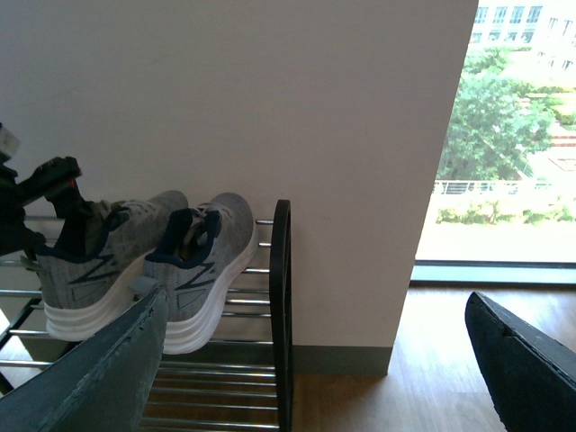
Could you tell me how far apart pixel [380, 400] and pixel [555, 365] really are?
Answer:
96.2 centimeters
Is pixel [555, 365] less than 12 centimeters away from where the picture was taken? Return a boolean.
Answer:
True
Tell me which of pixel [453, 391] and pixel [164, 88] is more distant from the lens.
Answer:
Pixel [453, 391]
